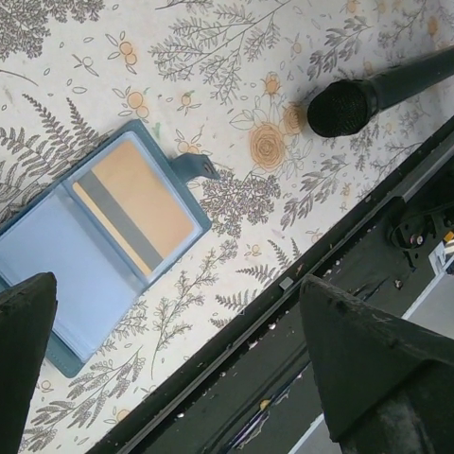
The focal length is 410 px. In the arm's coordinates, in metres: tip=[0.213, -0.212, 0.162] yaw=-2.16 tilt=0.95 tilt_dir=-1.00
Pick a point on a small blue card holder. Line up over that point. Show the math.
Small blue card holder: pixel (191, 165)
Where the gripper would land: (78, 254)
Gap right in the picture ≈ 0.085 m
Gap up in the picture ≈ 0.063 m
Picture right, in the arm's axes = (cos(yaw), sin(yaw)) = (cos(-2.16), sin(-2.16)) = (-0.556, -0.831)
Picture up, in the arm's axes = (-sin(yaw), cos(yaw)) = (0.831, -0.556)
Move = gap right × picture right + gap up × picture up = 0.085 × (-0.556, -0.831) + 0.063 × (0.831, -0.556) = (0.005, -0.106) m
Goal = tip + move = (0.213, -0.212) + (0.005, -0.106) = (0.218, -0.318) m
Length of the move = √(0.005² + (-0.106)²) = 0.106 m
Lined up before the move (within 0.02 m)? 0.106 ≥ 0.02, so no
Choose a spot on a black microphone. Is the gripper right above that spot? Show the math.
Black microphone: pixel (353, 99)
Where the gripper would land: (78, 254)
Gap right in the picture ≈ 0.225 m
Gap up in the picture ≈ 0.125 m
Picture right, in the arm's axes = (cos(yaw), sin(yaw)) = (cos(-2.16), sin(-2.16)) = (-0.556, -0.831)
Picture up, in the arm's axes = (-sin(yaw), cos(yaw)) = (0.831, -0.556)
Move = gap right × picture right + gap up × picture up = 0.225 × (-0.556, -0.831) + 0.125 × (0.831, -0.556) = (-0.021, -0.256) m
Goal = tip + move = (0.213, -0.212) + (-0.021, -0.256) = (0.192, -0.468) m
Length of the move = √((-0.021)² + (-0.256)²) = 0.257 m
Lined up (within 0.02 m)? 0.257 ≥ 0.02, so no
